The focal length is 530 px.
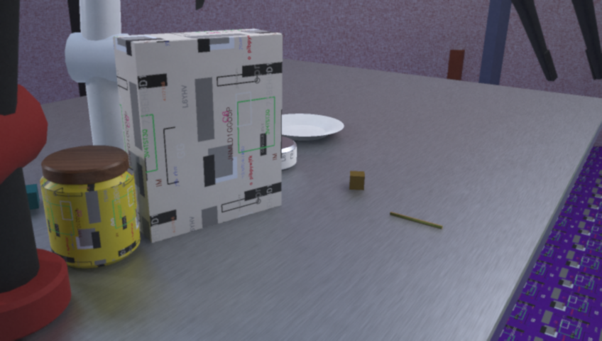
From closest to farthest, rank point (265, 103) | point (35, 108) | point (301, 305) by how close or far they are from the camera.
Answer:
point (35, 108) → point (301, 305) → point (265, 103)

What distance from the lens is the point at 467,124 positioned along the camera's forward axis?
1.07 metres

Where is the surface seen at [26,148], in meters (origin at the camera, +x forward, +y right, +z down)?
(0.417, -0.217, -0.018)

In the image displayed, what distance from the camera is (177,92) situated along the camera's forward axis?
0.55 m

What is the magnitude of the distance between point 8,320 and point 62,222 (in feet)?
0.38

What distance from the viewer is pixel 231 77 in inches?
22.86

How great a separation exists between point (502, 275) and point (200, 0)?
90.2cm

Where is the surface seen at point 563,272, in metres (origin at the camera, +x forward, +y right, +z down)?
(2.199, 1.096, 0.425)

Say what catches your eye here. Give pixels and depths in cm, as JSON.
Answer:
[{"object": "box", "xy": [201, 126], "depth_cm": 57.5}, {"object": "cube", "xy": [357, 180], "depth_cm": 73.1}, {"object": "jar", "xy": [90, 204], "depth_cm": 50.2}]

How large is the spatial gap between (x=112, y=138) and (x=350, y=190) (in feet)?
1.12

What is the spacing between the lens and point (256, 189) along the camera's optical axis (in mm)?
648

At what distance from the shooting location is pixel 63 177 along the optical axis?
0.49m

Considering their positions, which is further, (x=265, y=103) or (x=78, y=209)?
(x=265, y=103)

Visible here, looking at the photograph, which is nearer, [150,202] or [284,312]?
[284,312]

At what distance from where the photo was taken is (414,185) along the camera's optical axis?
754mm

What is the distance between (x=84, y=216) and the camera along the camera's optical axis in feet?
1.65

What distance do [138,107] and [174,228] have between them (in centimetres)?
14.4

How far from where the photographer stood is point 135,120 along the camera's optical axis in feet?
1.78
